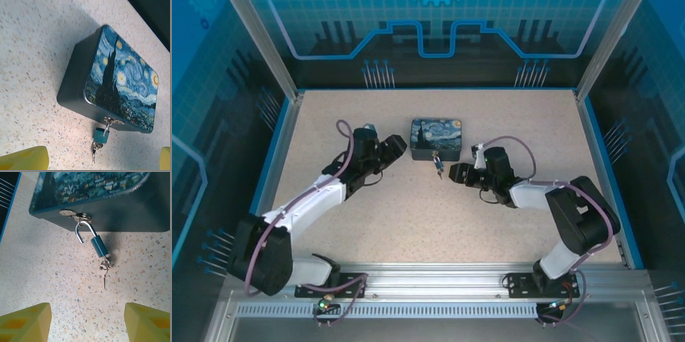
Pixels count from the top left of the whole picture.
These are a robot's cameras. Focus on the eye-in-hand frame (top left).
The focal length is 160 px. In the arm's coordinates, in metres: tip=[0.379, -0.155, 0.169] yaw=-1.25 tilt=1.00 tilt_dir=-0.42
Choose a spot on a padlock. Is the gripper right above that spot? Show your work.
Padlock: at (101, 136)
Where the gripper would land: (16, 140)
Error right in the picture ~ 0.131 m
Error up in the picture ~ 0.003 m
Picture right, in the arm's axes = (cos(yaw), sin(yaw)) = (cos(-1.25), sin(-1.25)) = (0.315, -0.949)
Picture up, in the arm's axes = (-sin(yaw), cos(yaw)) = (0.949, 0.315)
Move = error right * picture right + error up * picture up = 0.131 * (0.315, -0.949) + 0.003 * (0.949, 0.315) = (0.044, -0.123) m
New position = tip + move = (0.379, -0.155) + (0.044, -0.123) = (0.423, -0.278) m
Distance to move = sqrt(0.044**2 + (-0.123)**2) = 0.131 m
Lined up (within 0.02 m)? 0.131 >= 0.02, so no
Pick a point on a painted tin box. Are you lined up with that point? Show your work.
Painted tin box: at (122, 83)
Where the gripper would land: (16, 140)
Error right in the picture ~ 0.122 m
Error up in the picture ~ 0.085 m
Picture right, in the arm's axes = (cos(yaw), sin(yaw)) = (cos(-1.25), sin(-1.25)) = (0.315, -0.949)
Picture up, in the arm's axes = (-sin(yaw), cos(yaw)) = (0.949, 0.315)
Move = error right * picture right + error up * picture up = 0.122 * (0.315, -0.949) + 0.085 * (0.949, 0.315) = (0.119, -0.089) m
New position = tip + move = (0.379, -0.155) + (0.119, -0.089) = (0.498, -0.244) m
Distance to move = sqrt(0.119**2 + (-0.089)**2) = 0.149 m
Lined up (within 0.02 m)? 0.149 >= 0.02, so no
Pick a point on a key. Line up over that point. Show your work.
Key: at (94, 149)
Where the gripper would land: (16, 140)
Error right in the picture ~ 0.133 m
Error up in the picture ~ -0.020 m
Picture right, in the arm's axes = (cos(yaw), sin(yaw)) = (cos(-1.25), sin(-1.25)) = (0.315, -0.949)
Picture up, in the arm's axes = (-sin(yaw), cos(yaw)) = (0.949, 0.315)
Move = error right * picture right + error up * picture up = 0.133 * (0.315, -0.949) + (-0.020) * (0.949, 0.315) = (0.023, -0.133) m
New position = tip + move = (0.379, -0.155) + (0.023, -0.133) = (0.402, -0.288) m
Distance to move = sqrt(0.023**2 + (-0.133)**2) = 0.135 m
Lined up to begin with (within 0.02 m)? 0.135 >= 0.02, so no
